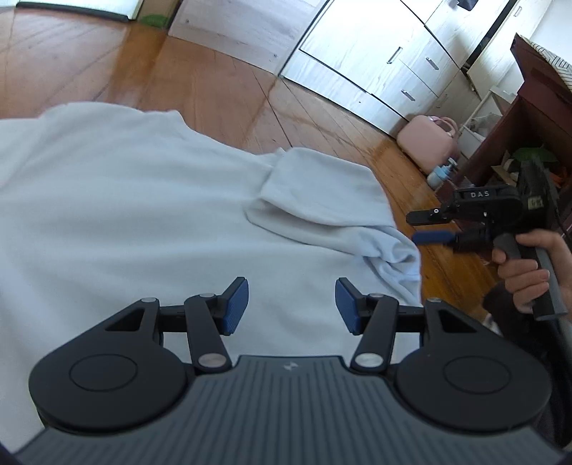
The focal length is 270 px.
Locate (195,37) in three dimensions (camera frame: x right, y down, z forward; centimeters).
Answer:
(-32.4, -67.4, 69.1)

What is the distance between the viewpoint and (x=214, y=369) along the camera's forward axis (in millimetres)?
60

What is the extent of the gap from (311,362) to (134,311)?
0.217ft

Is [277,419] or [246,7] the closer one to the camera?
[277,419]

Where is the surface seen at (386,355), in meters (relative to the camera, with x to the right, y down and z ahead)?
(0.026, 0.033, 0.064)

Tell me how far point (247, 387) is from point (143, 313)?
0.05 m

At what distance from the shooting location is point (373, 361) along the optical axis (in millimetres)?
62

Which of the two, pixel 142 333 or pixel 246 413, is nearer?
pixel 246 413

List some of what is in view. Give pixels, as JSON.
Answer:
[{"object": "wooden floor", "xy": [200, 82]}, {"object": "white garment", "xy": [142, 214]}]

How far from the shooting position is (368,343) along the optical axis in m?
0.07

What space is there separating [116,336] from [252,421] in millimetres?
51

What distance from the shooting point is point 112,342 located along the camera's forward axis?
62mm

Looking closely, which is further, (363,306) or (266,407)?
(363,306)

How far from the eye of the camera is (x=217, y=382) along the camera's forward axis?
0.179 feet

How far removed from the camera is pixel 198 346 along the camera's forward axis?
0.07 m

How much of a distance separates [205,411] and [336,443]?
2.8 centimetres

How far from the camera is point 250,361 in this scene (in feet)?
0.21

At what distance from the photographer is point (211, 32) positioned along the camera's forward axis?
698 mm
